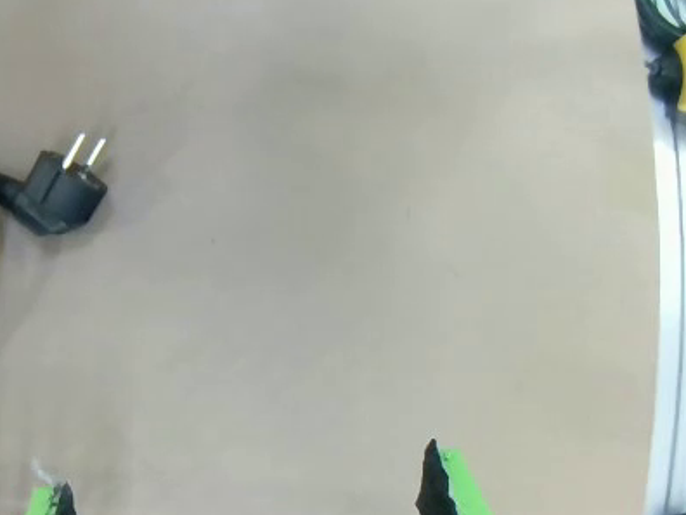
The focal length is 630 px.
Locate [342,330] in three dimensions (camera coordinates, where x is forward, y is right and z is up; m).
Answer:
(0.306, 0.000, -0.035)

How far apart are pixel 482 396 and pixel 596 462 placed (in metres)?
0.080

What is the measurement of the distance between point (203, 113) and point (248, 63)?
39 mm

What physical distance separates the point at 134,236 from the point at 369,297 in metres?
0.120

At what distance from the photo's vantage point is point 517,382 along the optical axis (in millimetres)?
317

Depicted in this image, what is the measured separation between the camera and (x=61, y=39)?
1.023 feet

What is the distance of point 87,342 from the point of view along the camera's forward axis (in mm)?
282

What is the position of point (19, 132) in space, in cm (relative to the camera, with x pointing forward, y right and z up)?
(29.7, -16.7, 7.0)

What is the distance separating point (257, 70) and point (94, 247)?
12.7 centimetres

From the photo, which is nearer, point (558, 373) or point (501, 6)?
point (558, 373)

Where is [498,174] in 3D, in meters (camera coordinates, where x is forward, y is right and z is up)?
(0.341, 0.086, 0.047)

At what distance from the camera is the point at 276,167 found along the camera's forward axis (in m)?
0.318

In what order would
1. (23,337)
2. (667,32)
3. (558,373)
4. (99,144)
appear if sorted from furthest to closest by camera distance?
(667,32), (558,373), (99,144), (23,337)

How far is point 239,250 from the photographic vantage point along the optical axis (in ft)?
1.002

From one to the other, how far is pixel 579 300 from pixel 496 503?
0.119m

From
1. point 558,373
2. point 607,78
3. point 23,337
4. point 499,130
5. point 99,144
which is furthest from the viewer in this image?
point 607,78

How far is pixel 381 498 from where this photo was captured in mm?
293

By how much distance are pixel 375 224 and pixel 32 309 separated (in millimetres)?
177

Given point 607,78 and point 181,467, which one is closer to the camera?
point 181,467

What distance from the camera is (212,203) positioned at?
1.010ft

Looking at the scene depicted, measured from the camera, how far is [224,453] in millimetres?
284

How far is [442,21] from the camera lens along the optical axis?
1.172 ft

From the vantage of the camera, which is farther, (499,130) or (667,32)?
(667,32)
